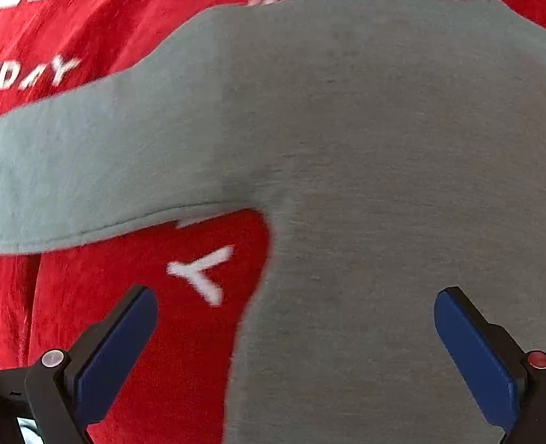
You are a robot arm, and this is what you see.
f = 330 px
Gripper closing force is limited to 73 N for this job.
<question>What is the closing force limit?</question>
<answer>The closing force is limited to 73 N.</answer>
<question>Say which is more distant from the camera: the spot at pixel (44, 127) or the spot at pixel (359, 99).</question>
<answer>the spot at pixel (44, 127)</answer>
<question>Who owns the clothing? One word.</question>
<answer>Unknown</answer>
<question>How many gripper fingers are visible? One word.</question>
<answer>Two</answer>
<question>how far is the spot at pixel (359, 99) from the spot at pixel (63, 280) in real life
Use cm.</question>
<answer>22.0 cm</answer>
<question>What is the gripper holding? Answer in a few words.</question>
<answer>Nothing, it's empty.</answer>
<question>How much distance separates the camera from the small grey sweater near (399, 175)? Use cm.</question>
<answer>16.1 cm</answer>
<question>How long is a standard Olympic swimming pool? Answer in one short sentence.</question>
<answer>An Olympic swimming pool is 50 metres long.</answer>
